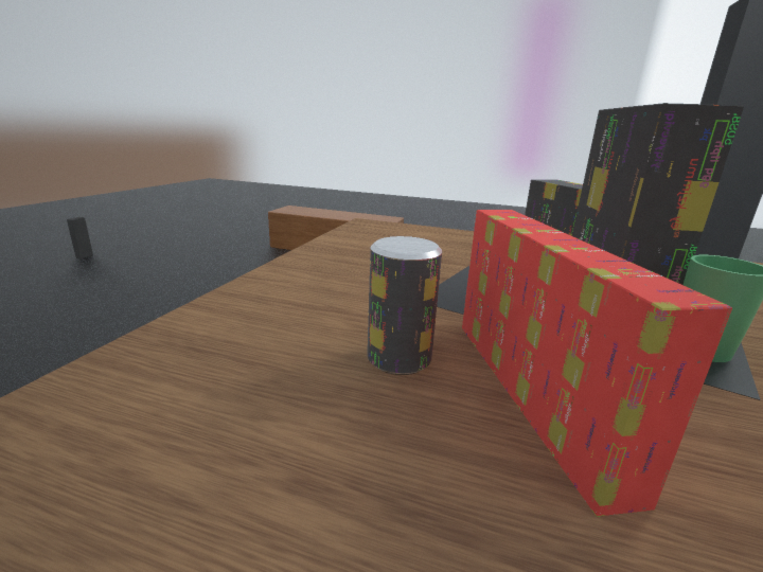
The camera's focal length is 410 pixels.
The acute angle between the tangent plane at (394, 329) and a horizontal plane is 90 degrees.
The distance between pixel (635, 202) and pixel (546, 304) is 25 centimetres.
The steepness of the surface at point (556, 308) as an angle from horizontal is 90 degrees.
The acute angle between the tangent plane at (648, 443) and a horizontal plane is 90 degrees.
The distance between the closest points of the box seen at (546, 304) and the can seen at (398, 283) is 6 centimetres.
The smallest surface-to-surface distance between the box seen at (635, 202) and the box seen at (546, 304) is 15 centimetres.
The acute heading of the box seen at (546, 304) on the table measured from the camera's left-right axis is 81 degrees.
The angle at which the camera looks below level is 21 degrees.
